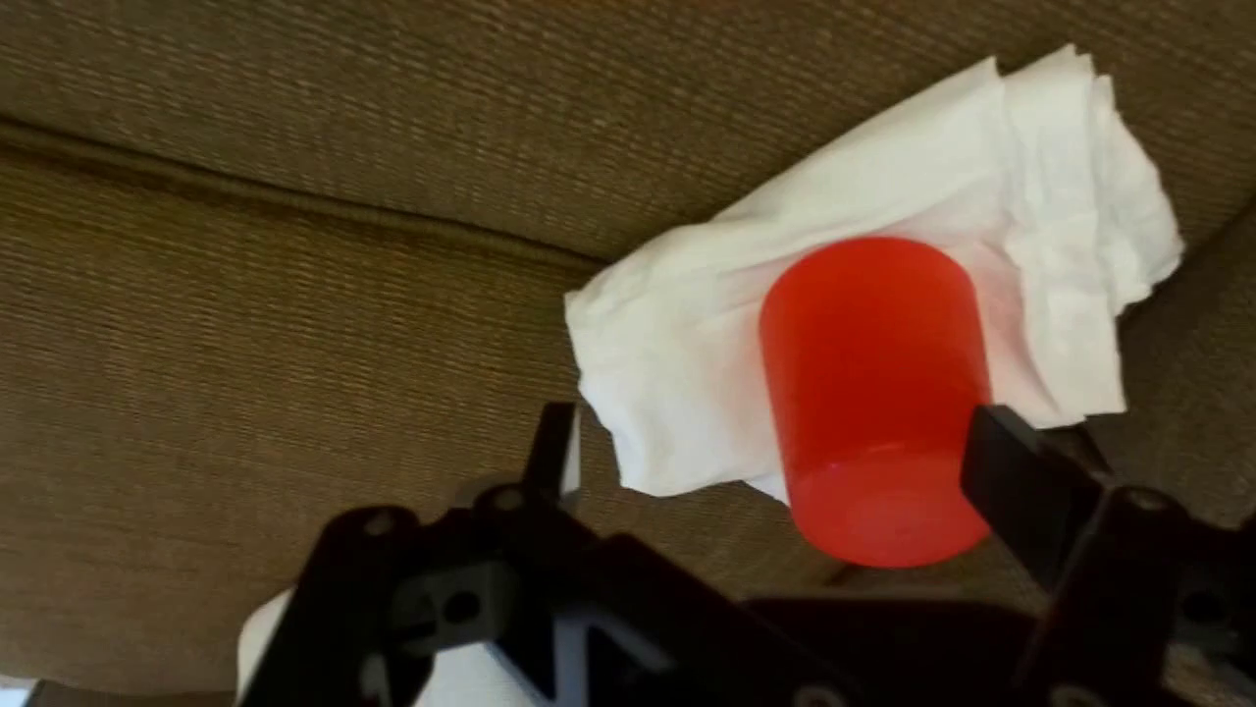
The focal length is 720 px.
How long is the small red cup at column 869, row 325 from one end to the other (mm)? Tip to tip, the small red cup at column 869, row 325 measures about 103 mm.
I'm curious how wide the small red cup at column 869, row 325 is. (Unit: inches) The small red cup at column 869, row 325 measures 2.4 in across.
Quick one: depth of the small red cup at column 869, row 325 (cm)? The estimated depth of the small red cup at column 869, row 325 from the camera is 21.5 cm.
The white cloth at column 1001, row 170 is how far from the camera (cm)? In this image, the depth of the white cloth at column 1001, row 170 is roughly 21.9 cm.
